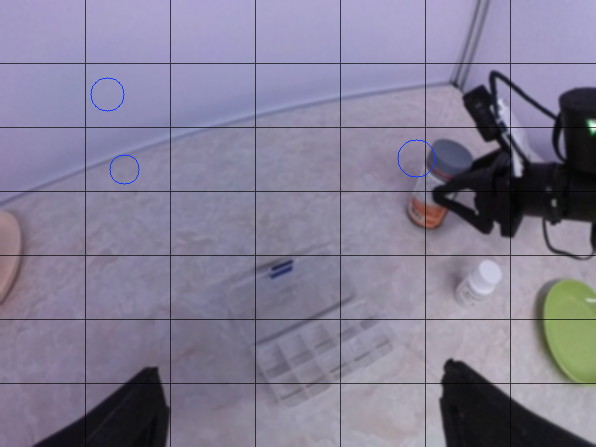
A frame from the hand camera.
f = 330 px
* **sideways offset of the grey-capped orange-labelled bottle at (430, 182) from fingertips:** Right: 149 mm.
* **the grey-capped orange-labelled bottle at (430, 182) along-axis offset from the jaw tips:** 272 mm.
